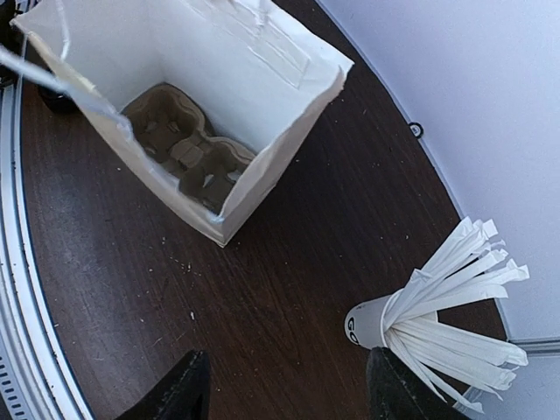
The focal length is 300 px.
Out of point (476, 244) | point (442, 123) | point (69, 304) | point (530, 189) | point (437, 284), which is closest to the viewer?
point (476, 244)

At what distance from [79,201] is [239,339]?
0.28 m

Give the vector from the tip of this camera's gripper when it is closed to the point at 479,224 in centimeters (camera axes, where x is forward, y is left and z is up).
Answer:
(14.1, -17.7, 3.9)

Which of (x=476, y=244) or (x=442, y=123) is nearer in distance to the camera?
(x=476, y=244)

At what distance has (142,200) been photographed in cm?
36.8

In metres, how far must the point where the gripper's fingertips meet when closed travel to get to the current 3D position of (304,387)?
0.32

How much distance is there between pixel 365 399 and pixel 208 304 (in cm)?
26.6

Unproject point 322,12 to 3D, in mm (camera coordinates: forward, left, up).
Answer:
(643, -97, 498)

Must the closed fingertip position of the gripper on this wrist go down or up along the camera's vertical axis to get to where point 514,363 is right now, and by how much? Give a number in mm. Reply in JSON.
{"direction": "down", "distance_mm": 103}

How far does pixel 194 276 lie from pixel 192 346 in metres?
0.09

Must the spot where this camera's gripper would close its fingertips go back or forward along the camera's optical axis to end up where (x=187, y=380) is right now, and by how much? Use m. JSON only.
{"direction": "back", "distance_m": 0.018}

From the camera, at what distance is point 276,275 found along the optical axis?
390 mm

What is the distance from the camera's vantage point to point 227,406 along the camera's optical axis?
31.1 cm

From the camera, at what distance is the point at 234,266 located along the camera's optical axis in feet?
1.24

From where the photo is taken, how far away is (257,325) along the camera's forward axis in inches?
14.16

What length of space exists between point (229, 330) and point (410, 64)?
1.986ft

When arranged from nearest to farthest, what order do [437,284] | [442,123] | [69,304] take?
[437,284]
[69,304]
[442,123]

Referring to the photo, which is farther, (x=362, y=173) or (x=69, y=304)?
(x=362, y=173)

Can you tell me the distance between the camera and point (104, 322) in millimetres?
302

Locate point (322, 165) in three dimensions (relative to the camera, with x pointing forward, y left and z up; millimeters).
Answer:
(470, -61, 67)

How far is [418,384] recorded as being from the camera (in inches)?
2.53

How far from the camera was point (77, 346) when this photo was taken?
27.9 cm

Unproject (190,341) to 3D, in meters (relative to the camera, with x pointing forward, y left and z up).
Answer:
(0.328, 0.116, -0.164)

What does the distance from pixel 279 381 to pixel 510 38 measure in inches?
25.28

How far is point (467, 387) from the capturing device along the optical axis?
16.32 inches

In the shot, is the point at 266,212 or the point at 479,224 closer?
the point at 479,224

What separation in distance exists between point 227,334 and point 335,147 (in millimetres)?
338
